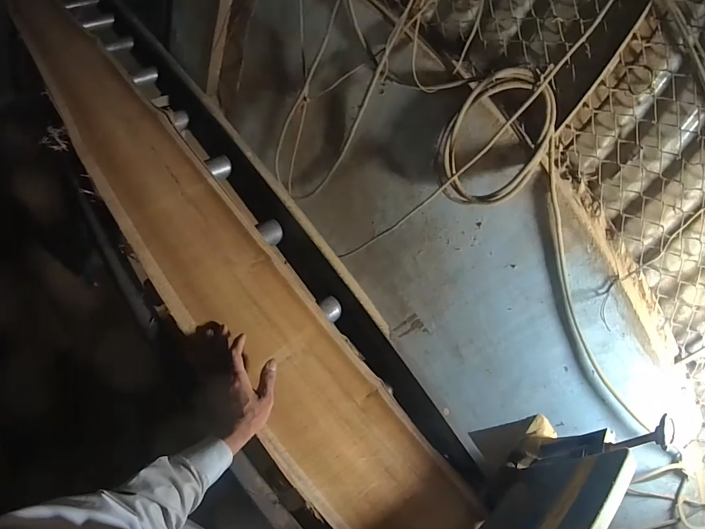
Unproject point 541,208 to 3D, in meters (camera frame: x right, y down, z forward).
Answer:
(0.500, -0.132, 0.942)

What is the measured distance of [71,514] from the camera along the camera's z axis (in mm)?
217

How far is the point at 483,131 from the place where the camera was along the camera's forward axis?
38.29 inches

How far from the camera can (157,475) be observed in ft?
1.321

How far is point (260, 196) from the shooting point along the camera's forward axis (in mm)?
834

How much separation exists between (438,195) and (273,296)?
68.4 cm

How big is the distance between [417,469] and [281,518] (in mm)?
253

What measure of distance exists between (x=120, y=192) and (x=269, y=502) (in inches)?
25.09

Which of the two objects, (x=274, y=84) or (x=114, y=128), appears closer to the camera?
(x=114, y=128)

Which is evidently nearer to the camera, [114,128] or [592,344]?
[114,128]

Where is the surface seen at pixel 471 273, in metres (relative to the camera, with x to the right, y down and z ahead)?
(0.375, 0.030, 1.198)

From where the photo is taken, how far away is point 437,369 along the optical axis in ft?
4.816

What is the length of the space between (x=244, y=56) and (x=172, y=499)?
170.8 centimetres

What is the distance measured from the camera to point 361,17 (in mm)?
1047

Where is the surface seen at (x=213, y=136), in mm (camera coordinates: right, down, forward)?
(-319, -302, 854)

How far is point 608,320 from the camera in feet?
2.821

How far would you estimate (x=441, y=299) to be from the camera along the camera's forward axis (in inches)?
53.16

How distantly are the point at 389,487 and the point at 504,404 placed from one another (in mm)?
805

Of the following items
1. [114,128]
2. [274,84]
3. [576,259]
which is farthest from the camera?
[274,84]

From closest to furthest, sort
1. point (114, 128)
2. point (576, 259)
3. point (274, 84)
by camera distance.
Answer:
point (114, 128)
point (576, 259)
point (274, 84)

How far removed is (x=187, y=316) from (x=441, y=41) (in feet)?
3.205

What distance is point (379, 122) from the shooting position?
122.7 centimetres
